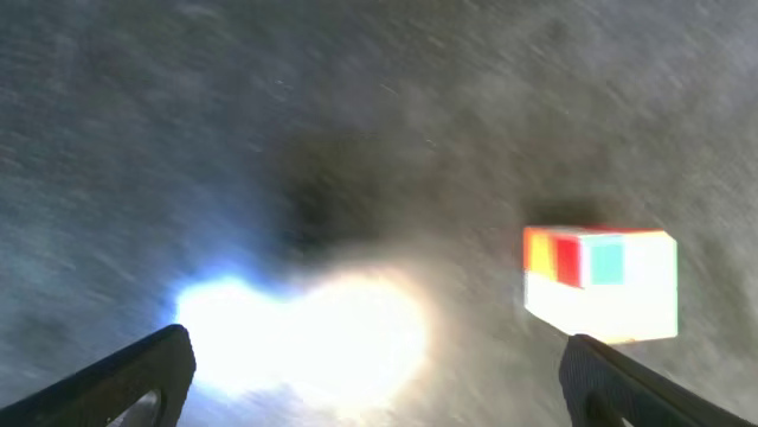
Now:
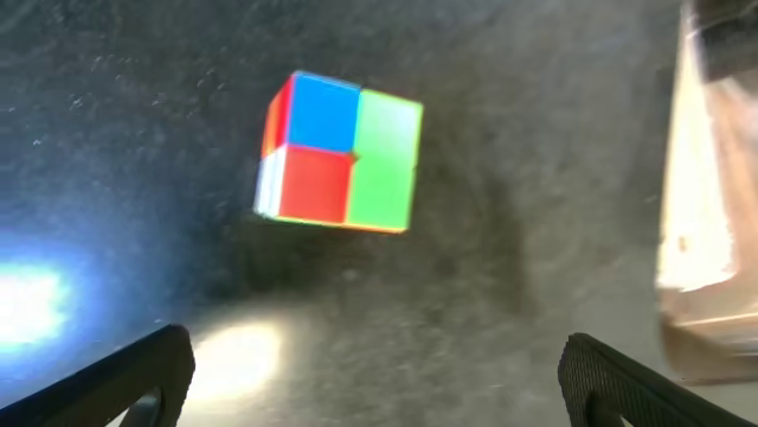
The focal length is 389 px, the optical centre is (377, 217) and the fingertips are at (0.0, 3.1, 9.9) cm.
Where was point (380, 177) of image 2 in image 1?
[650, 299]
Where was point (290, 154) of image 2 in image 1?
[585, 295]
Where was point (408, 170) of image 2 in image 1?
[672, 290]
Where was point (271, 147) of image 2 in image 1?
[546, 274]
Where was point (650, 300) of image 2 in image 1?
out of view
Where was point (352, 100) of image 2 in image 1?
[621, 248]
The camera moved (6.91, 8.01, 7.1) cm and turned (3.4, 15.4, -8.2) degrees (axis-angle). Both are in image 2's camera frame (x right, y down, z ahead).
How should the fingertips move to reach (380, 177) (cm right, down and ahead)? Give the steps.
In image 1: (650, 299)
Lens distortion: small
Corrected for the turn = (650, 299) rotated by (-3.4, -15.4, 8.2) degrees = (505, 338)
Disparity in y = 338 - 177 = 161 px
Pixels from centre = 338 - 217 = 121 px
Depth = (focal length · move down - pixels from centre · move ahead) / disparity = (389 · 8.01 - 121 · 7.1) / 161 = (3115.89 - 859.1) / 161 = 2256.79 / 161 = 14.0 cm
Right of the camera = (x - centre x) · depth / focal length = (380 - 377) · 14.0 / 389 = 0.1 cm
Down from the camera = (y - centre y) · depth / focal length = (177 - 217) · 14.0 / 389 = -1.4 cm
From the fingertips = (right, down, depth) - fingertips = (0.1, -1.4, 14.0) - (0.0, 3.1, 9.9) = (0.1, -4.5, 4.1) cm
Between the fingers? no
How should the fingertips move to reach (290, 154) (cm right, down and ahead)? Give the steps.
In image 1: (585, 295)
Lens distortion: small
Corrected for the turn = (585, 295) rotated by (-3.4, -15.4, 8.2) degrees = (454, 331)
Disparity in y = 331 - 154 = 177 px
Pixels from centre = 331 - 217 = 114 px
Depth = (focal length · move down - pixels from centre · move ahead) / disparity = (389 · 8.01 - 114 · 7.1) / 177 = (3115.89 - 809.4) / 177 = 2306.49 / 177 = 13.0 cm
Right of the camera = (x - centre x) · depth / focal length = (290 - 377) · 13.0 / 389 = -2.9 cm
Down from the camera = (y - centre y) · depth / focal length = (154 - 217) · 13.0 / 389 = -2.1 cm
From the fingertips = (right, down, depth) - fingertips = (-2.9, -2.1, 13.0) - (0.0, 3.1, 9.9) = (-2.9, -5.2, 3.1) cm
Between the fingers? no
